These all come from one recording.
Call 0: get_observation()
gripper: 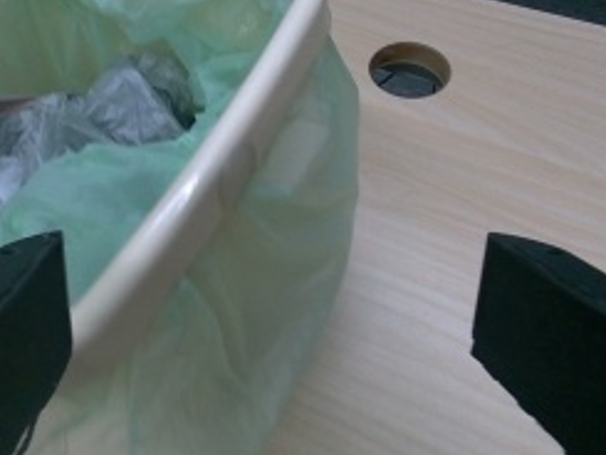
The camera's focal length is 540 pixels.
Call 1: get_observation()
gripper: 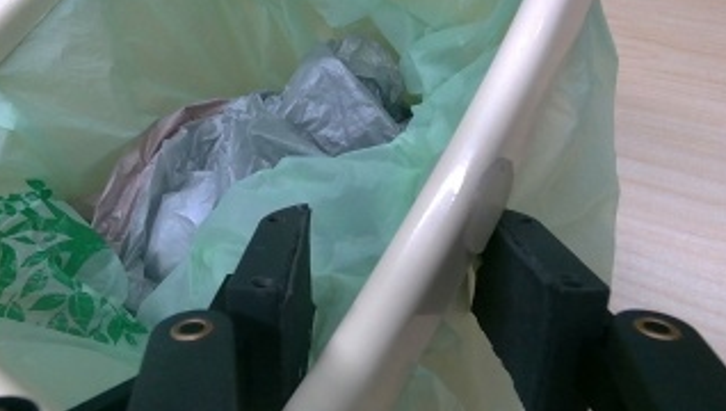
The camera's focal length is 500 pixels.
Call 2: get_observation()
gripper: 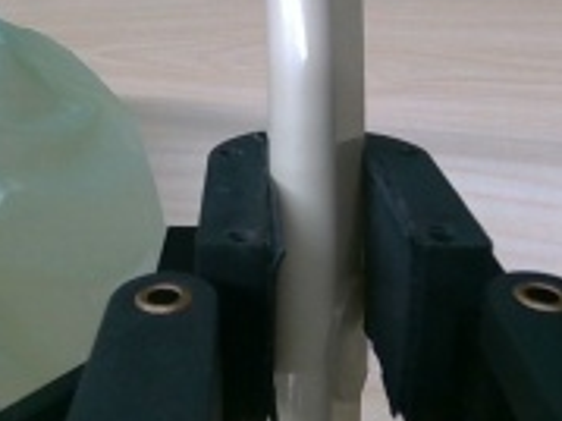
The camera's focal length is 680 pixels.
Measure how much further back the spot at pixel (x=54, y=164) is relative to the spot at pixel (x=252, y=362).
The spot at pixel (x=54, y=164) sits 164 mm further back.

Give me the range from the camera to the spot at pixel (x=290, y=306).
The spot at pixel (x=290, y=306) sits about 92 mm away.

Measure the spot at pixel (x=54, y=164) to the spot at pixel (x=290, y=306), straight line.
Close to 175 mm.

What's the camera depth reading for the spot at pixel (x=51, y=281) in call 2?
Around 244 mm.

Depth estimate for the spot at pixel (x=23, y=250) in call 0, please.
It's about 79 mm away.

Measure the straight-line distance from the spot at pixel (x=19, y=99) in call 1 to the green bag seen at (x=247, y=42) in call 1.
Close to 82 mm.

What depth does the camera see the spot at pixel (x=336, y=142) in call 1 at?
About 173 mm from the camera.

